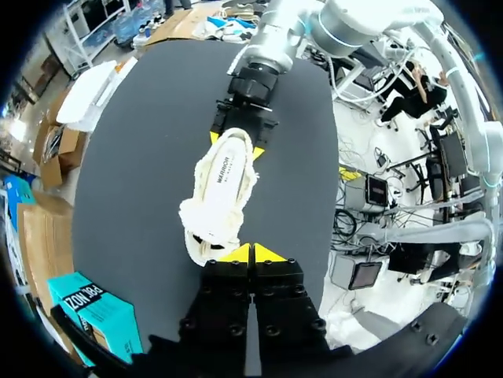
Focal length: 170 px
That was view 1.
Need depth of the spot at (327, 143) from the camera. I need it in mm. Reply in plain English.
Seen from the camera, the spot at (327, 143) lies at a depth of 393 mm.
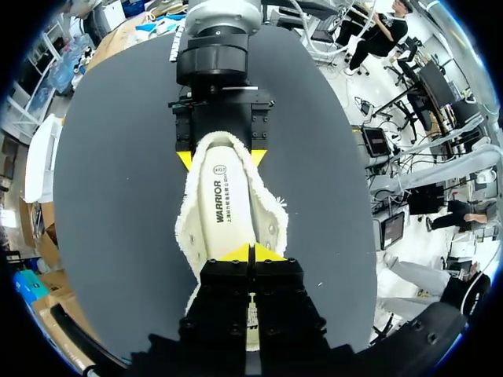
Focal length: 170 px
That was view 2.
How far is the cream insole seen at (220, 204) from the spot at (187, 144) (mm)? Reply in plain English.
Measured in 3D, the distance from the cream insole seen at (220, 204) to the spot at (187, 144) is 88 mm.
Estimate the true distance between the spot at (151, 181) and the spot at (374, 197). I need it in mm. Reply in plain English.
The Euclidean distance from the spot at (151, 181) to the spot at (374, 197) measures 1260 mm.
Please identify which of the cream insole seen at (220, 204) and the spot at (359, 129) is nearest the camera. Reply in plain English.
In this photo, of the cream insole seen at (220, 204) and the spot at (359, 129), the one closer to the camera is the cream insole seen at (220, 204).
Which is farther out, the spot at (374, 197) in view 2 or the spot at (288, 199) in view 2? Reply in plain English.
Between the spot at (374, 197) in view 2 and the spot at (288, 199) in view 2, the greater distance from the camera belongs to the spot at (374, 197) in view 2.
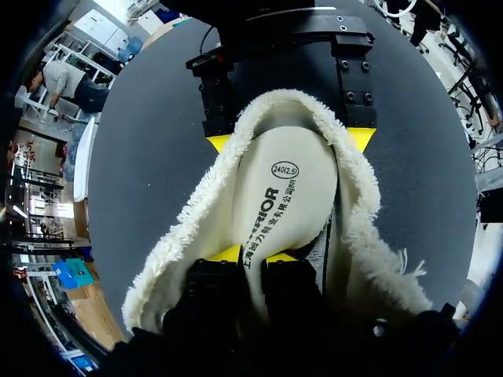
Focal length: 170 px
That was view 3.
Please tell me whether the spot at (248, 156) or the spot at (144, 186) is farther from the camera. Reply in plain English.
Between the spot at (248, 156) and the spot at (144, 186), the more distant from the lens is the spot at (144, 186).
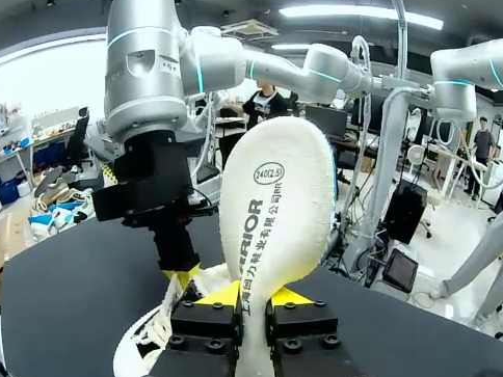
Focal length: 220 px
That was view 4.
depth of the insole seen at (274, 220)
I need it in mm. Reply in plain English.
The insole seen at (274, 220) lies at roughly 101 mm from the camera.
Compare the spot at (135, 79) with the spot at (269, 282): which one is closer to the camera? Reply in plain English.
Between the spot at (135, 79) and the spot at (269, 282), the one that comes first in depth is the spot at (269, 282).
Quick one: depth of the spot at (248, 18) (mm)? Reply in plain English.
As far as I can tell, the spot at (248, 18) is 3570 mm from the camera.
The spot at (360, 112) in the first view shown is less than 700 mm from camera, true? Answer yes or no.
no
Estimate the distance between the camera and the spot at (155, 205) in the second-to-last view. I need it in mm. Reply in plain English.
The z-distance from the camera to the spot at (155, 205) in the second-to-last view is 159 mm.
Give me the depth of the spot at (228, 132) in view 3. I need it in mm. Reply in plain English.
Looking through the camera, the spot at (228, 132) in view 3 is about 112 mm away.
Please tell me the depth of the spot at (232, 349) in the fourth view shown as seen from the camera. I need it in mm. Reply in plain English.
Measured from the camera, the spot at (232, 349) in the fourth view shown is 63 mm away.
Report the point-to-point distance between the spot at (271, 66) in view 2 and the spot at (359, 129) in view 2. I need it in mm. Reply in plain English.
The spot at (271, 66) in view 2 and the spot at (359, 129) in view 2 are 845 mm apart.
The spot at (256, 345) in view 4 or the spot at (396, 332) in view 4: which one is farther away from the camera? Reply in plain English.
From the camera's viewpoint, the farther of the spot at (256, 345) in view 4 and the spot at (396, 332) in view 4 is the spot at (396, 332) in view 4.
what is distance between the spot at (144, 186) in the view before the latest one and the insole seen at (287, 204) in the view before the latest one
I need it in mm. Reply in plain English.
As the crow flies, the spot at (144, 186) in the view before the latest one to the insole seen at (287, 204) in the view before the latest one is 168 mm.
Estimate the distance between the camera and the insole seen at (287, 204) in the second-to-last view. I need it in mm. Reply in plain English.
The insole seen at (287, 204) in the second-to-last view appears at a camera distance of 93 mm.
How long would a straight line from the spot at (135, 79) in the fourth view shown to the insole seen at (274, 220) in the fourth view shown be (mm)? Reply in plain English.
The segment joining the spot at (135, 79) in the fourth view shown and the insole seen at (274, 220) in the fourth view shown has a length of 202 mm.
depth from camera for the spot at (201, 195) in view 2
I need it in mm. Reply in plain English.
The camera is separated from the spot at (201, 195) in view 2 by 195 mm.
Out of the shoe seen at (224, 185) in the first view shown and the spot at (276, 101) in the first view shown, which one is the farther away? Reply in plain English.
Between the shoe seen at (224, 185) in the first view shown and the spot at (276, 101) in the first view shown, the one lying at greater depth is the spot at (276, 101) in the first view shown.
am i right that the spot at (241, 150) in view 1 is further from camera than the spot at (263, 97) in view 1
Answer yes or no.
yes
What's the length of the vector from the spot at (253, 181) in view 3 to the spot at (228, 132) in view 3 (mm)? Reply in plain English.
The spot at (228, 132) in view 3 lies at a distance from the spot at (253, 181) in view 3 of about 40 mm.
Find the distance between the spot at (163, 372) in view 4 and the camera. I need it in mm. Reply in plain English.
The image puts the spot at (163, 372) in view 4 at a depth of 46 mm.
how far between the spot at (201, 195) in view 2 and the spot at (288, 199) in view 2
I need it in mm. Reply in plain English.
The Euclidean distance from the spot at (201, 195) in view 2 to the spot at (288, 199) in view 2 measures 121 mm.
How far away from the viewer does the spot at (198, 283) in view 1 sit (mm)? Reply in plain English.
The spot at (198, 283) in view 1 sits 284 mm from the camera.
